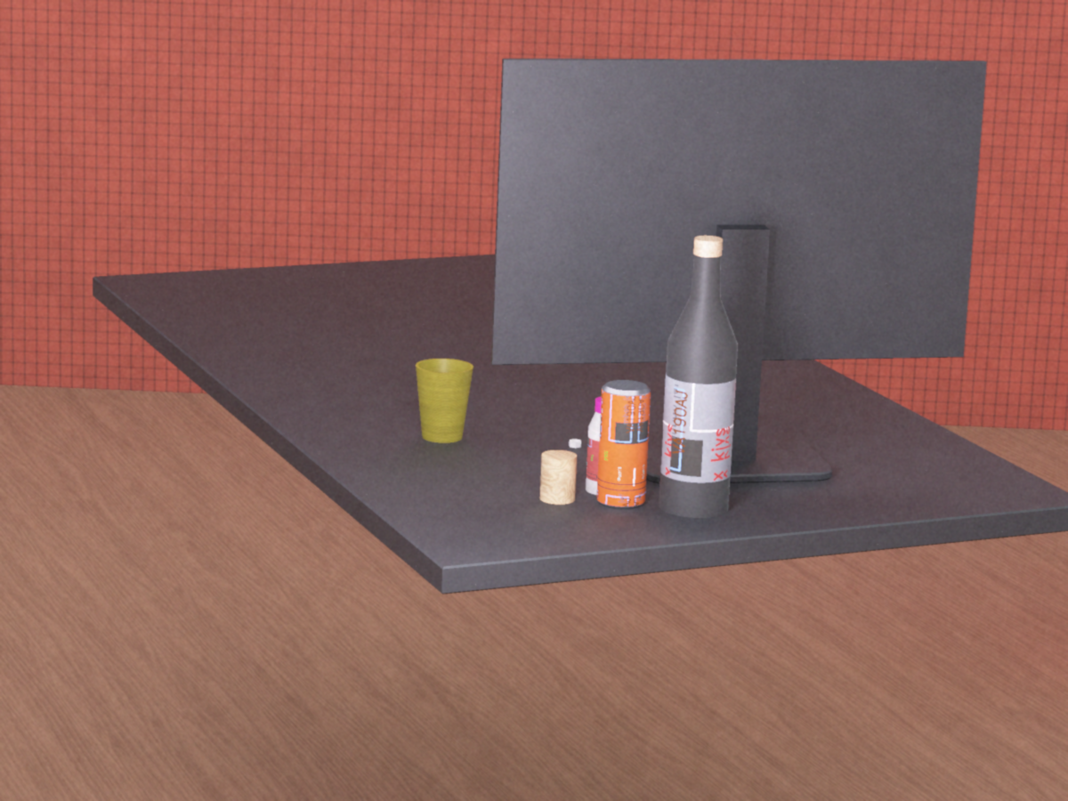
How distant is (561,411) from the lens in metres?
3.770

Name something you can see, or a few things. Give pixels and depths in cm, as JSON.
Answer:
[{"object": "can", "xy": [623, 444], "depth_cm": 337.3}, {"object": "cup", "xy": [443, 398], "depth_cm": 359.9}]

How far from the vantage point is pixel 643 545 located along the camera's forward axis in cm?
328.0

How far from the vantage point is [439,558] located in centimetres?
321.0

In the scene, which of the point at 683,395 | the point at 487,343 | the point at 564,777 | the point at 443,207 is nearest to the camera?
the point at 683,395

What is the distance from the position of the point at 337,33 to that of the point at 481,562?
319.1 centimetres

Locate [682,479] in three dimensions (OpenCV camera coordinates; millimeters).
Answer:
(160, 85, 3371)

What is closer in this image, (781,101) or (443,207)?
(781,101)

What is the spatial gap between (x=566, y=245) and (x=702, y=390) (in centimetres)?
25.6

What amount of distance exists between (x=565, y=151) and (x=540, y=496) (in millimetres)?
381

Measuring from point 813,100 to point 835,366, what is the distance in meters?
2.945

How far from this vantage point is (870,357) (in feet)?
11.778

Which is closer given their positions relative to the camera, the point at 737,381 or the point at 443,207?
the point at 737,381

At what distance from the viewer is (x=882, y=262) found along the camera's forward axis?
3.561 meters

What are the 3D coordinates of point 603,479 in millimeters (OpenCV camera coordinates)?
(76, 86, 3394)

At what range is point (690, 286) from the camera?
3.520 meters

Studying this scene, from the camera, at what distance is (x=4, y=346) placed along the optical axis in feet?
21.088

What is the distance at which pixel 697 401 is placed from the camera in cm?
334.4
